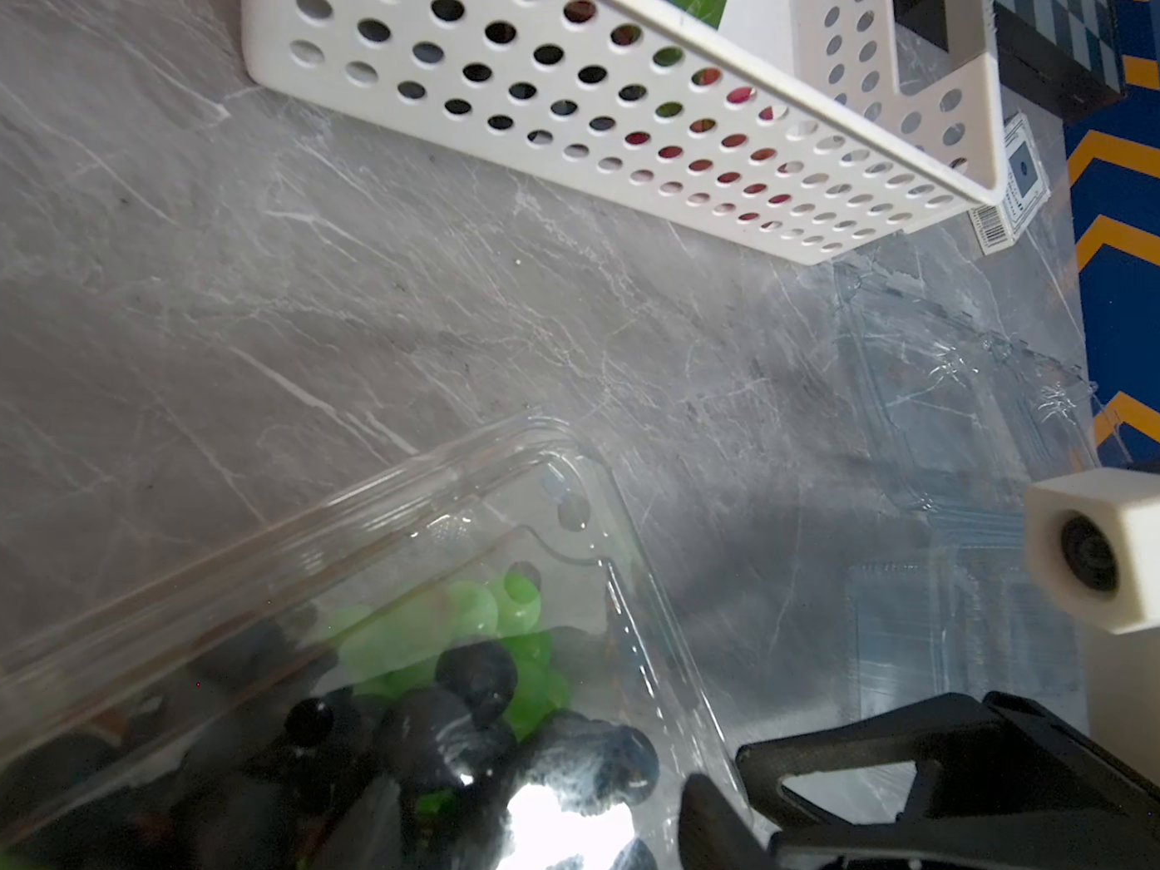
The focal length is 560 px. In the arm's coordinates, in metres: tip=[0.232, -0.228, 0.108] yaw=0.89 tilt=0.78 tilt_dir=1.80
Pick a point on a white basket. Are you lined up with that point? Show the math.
White basket: pixel (708, 140)
Spot straight below the gripper: (388, 697)
Error right in the image ≈ 0.087 m
Error up in the image ≈ 0.172 m
Image right, in the arm's axes = (cos(yaw), sin(yaw)) = (cos(0.89), sin(0.89)) = (0.629, 0.777)
Image up, in the arm's axes = (-sin(yaw), cos(yaw)) = (-0.777, 0.629)
Move = error right × image right + error up × image up = 0.087 × (0.629, 0.777) + 0.172 × (-0.777, 0.629) = (-0.079, 0.176) m
New position = tip + move = (0.232, -0.228) + (-0.079, 0.176) = (0.153, -0.052) m
Length of the move = √((-0.079)² + 0.176²) = 0.193 m
Lined up (within 0.02 m)? 0.193 ≥ 0.02, so no
